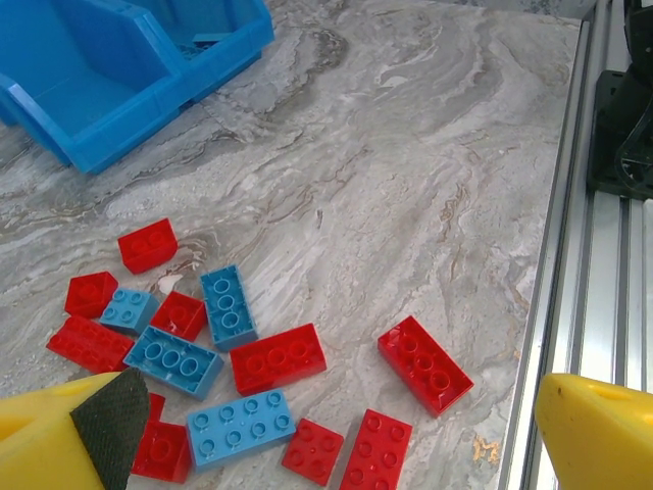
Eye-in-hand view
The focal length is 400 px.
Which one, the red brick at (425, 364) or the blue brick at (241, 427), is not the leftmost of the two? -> The red brick.
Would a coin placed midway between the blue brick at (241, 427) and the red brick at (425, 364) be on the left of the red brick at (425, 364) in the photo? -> Yes.
